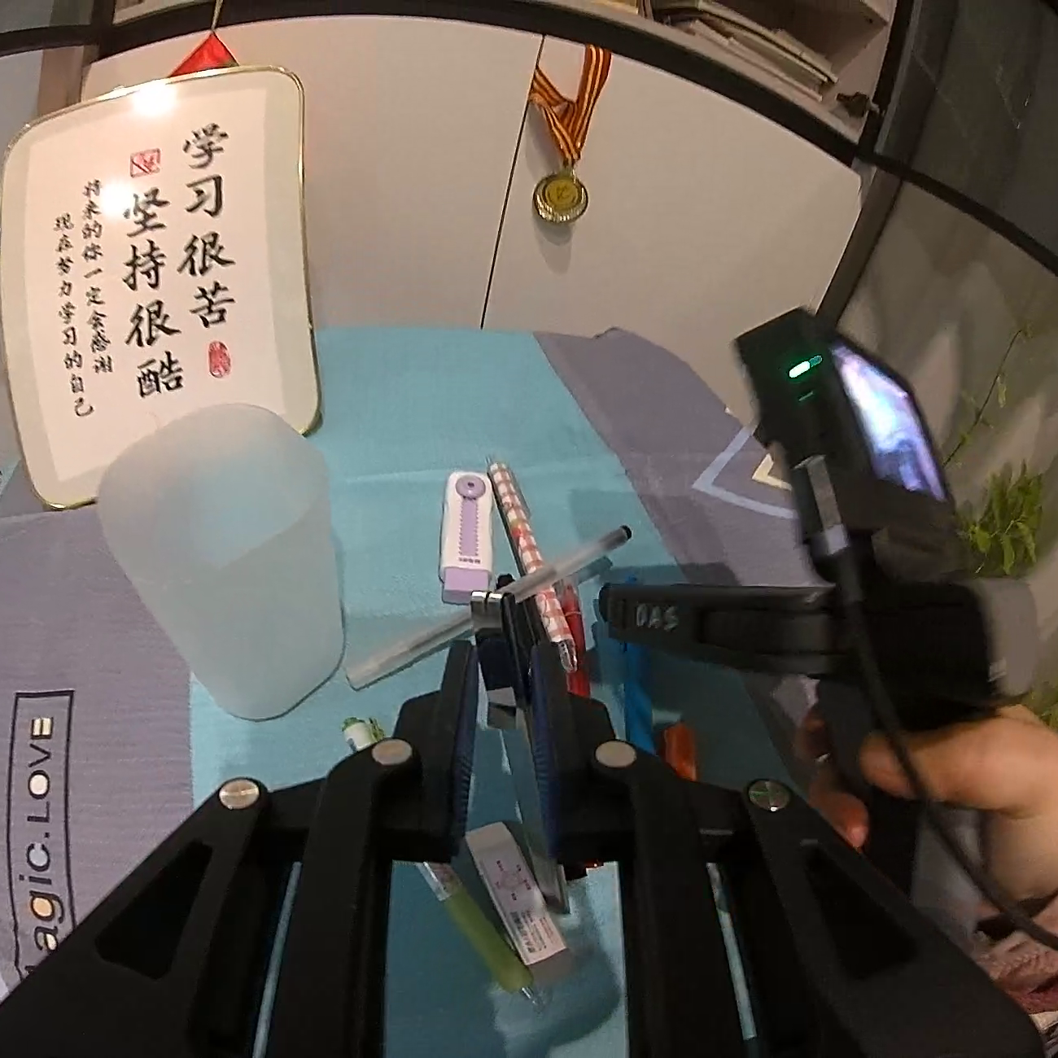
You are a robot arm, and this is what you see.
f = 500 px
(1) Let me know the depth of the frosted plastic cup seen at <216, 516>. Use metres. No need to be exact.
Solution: 0.14
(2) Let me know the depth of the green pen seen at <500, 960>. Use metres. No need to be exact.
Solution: 0.12
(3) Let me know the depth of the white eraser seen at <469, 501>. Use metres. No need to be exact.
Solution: 0.25
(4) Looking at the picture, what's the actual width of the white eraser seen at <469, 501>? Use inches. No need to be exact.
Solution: 1
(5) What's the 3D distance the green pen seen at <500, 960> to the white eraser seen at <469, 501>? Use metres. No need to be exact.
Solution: 0.20
